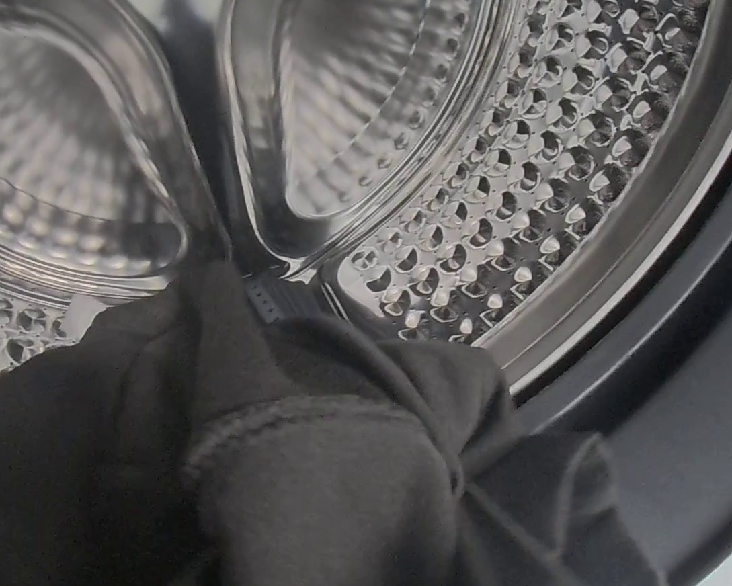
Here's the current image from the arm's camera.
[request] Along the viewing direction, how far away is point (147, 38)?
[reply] approximately 146 millimeters
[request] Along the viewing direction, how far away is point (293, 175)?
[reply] approximately 268 millimeters
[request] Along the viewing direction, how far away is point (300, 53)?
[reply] approximately 201 millimeters
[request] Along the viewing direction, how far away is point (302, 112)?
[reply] approximately 236 millimeters
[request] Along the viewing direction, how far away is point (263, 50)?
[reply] approximately 182 millimeters
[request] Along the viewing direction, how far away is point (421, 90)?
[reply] approximately 265 millimeters
